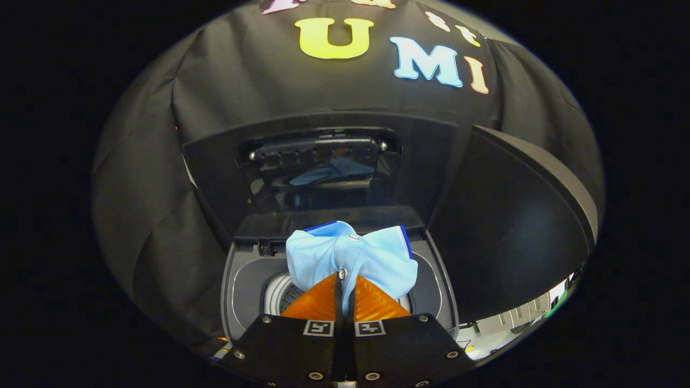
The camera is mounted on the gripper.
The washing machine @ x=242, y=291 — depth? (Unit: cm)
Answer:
22.3 centimetres
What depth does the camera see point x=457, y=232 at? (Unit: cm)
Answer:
32.3 centimetres
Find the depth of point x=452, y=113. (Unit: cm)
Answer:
65.5 centimetres
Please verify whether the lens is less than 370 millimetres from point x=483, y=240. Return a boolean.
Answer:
true
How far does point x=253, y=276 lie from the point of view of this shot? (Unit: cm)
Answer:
25.6 centimetres
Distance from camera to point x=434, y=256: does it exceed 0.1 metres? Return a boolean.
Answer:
true
